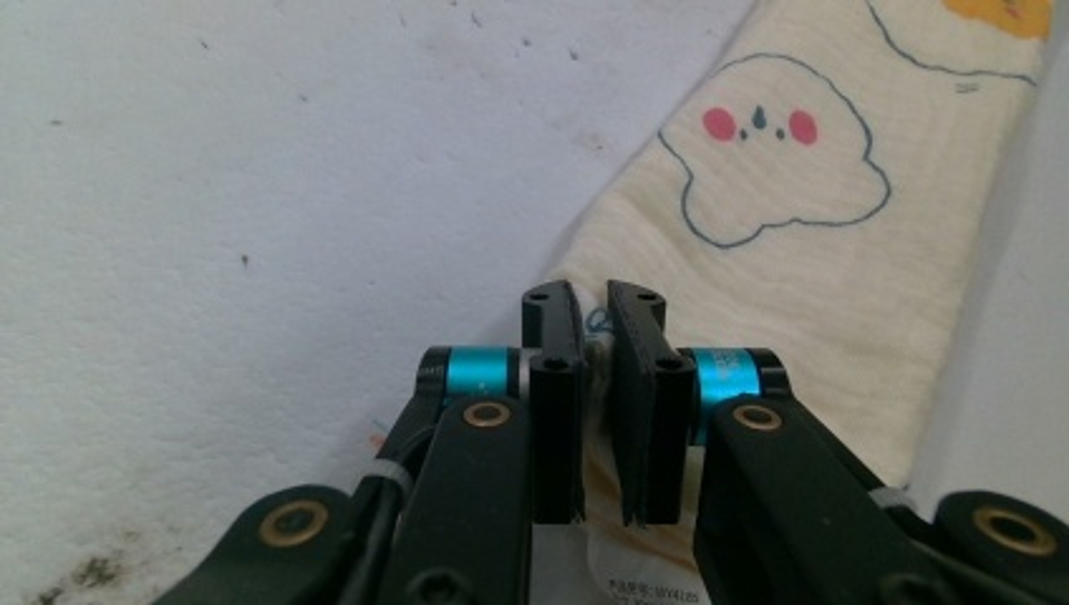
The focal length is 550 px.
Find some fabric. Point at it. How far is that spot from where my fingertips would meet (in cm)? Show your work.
Where the fingertips would meet: pixel (581, 338), depth ≈ 11.4 cm
Fabric: pixel (787, 213), depth ≈ 13.6 cm
Forward = object depth - fingertip depth = 13.6 - 11.4 = 2.2 cm
Right of the fingertips ≈ 5.3 cm
Down from the fingertips ≈ -3.0 cm
Total distance = √(forward² + right² + down²) = √(2.2² + 5.3² + (-3.0)²) = 6.5 cm
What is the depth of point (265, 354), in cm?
11.0
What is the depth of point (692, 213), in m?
0.128
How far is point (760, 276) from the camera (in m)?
0.123
